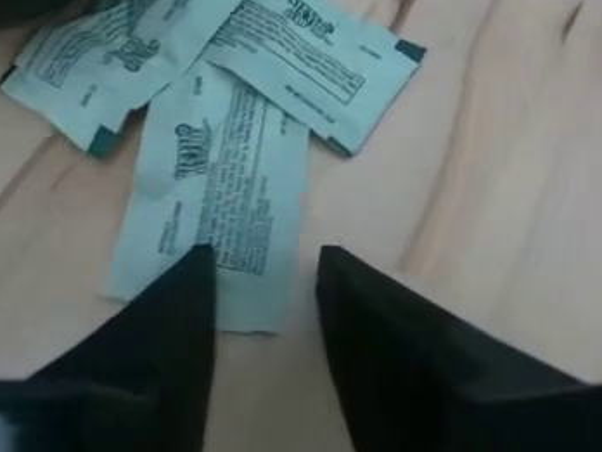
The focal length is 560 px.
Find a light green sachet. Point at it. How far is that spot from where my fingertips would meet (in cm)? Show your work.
Where the fingertips would meet: at (272, 274), depth ~ 11.0 cm
Light green sachet: at (222, 165), depth ~ 10.4 cm
Ahead = object depth - fingertip depth = 10.4 - 11.0 = -0.6 cm
Right of the fingertips ~ -1.0 cm
Down from the fingertips ~ -2.1 cm
Straight-line distance = sqrt(ahead**2 + right**2 + down**2) = sqrt((-0.6)**2 + (-1.0)**2 + (-2.1)**2) = 2.4 cm
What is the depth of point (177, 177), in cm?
10.4
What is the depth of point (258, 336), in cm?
9.6
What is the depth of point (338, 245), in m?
0.103
